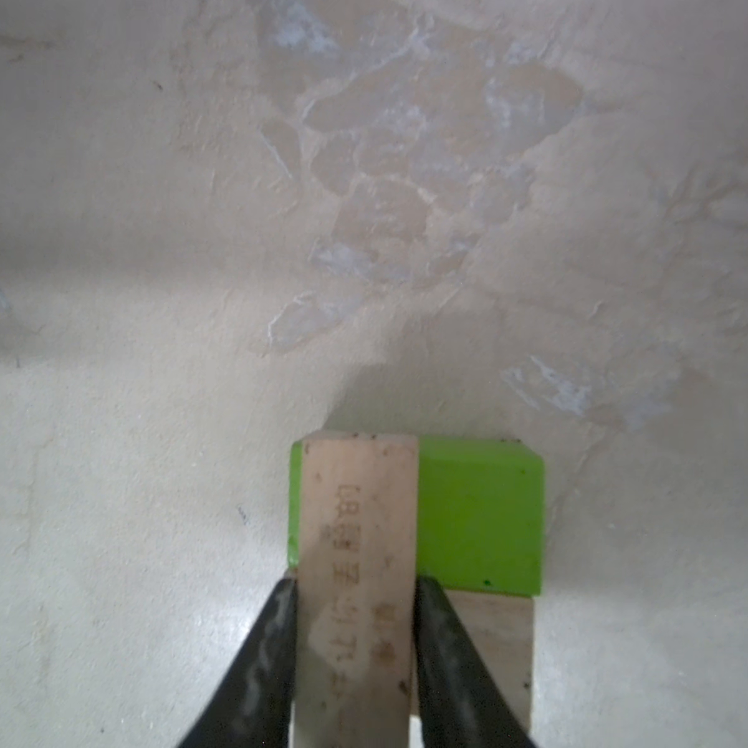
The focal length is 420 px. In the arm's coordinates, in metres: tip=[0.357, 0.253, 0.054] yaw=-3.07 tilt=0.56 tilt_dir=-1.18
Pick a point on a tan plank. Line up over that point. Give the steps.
Tan plank: at (359, 484)
Spot straight below the gripper: (354, 608)
Gap right in the picture ~ 0.003 m
Gap up in the picture ~ 0.027 m
Picture right, in the arm's axes = (cos(yaw), sin(yaw)) = (cos(-3.07), sin(-3.07)) = (-0.997, -0.072)
Picture up, in the arm's axes = (-sin(yaw), cos(yaw)) = (0.072, -0.997)
Move = gap right * picture right + gap up * picture up = 0.003 * (-0.997, -0.072) + 0.027 * (0.072, -0.997) = (-0.001, -0.027) m
Target = tip + move = (0.357, 0.253) + (-0.001, -0.027) = (0.356, 0.226) m
Distance to move = sqrt((-0.001)**2 + (-0.027)**2) = 0.027 m
Lined up already (within 0.02 m)? 0.027 >= 0.02, so no
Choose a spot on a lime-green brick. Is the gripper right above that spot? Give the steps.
Lime-green brick: at (479, 531)
Spot straight below the gripper: (354, 608)
Gap right in the picture ~ 0.028 m
Gap up in the picture ~ 0.015 m
Picture right, in the arm's axes = (cos(yaw), sin(yaw)) = (cos(-3.07), sin(-3.07)) = (-0.997, -0.072)
Picture up, in the arm's axes = (-sin(yaw), cos(yaw)) = (0.072, -0.997)
Move = gap right * picture right + gap up * picture up = 0.028 * (-0.997, -0.072) + 0.015 * (0.072, -0.997) = (-0.027, -0.017) m
Target = tip + move = (0.357, 0.253) + (-0.027, -0.017) = (0.330, 0.236) m
Distance to move = sqrt((-0.027)**2 + (-0.017)**2) = 0.032 m
Lined up (within 0.02 m)? 0.032 >= 0.02, so no
